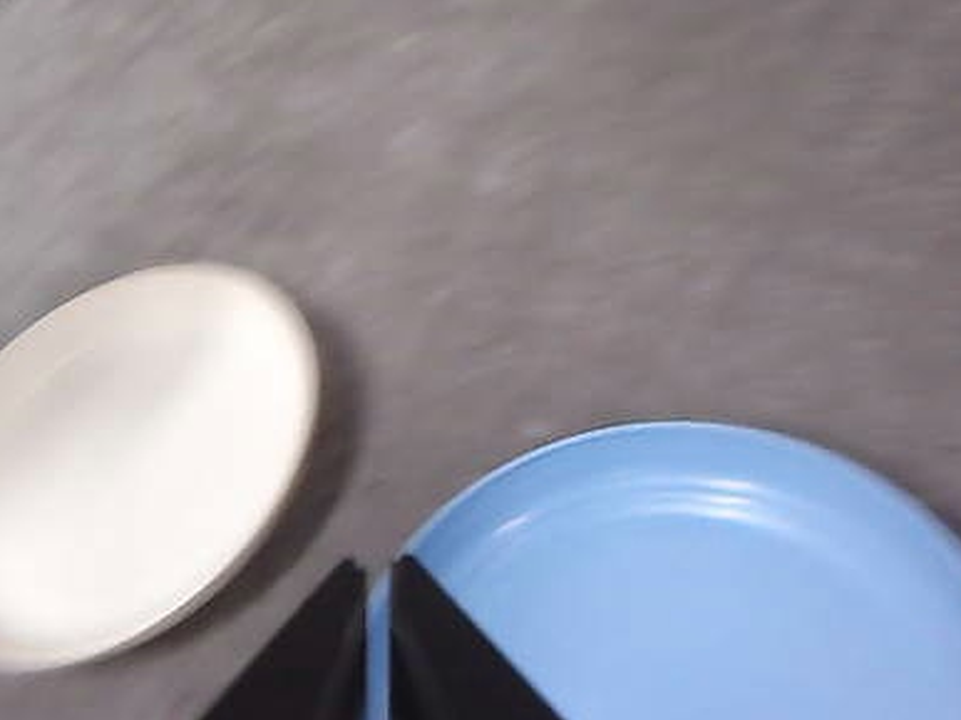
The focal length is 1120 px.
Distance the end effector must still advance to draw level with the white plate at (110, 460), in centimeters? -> ~33.9 centimeters
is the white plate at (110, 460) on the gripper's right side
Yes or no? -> No
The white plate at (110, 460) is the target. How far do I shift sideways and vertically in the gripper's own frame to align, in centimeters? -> Left 11.7 centimeters; down 16.4 centimeters
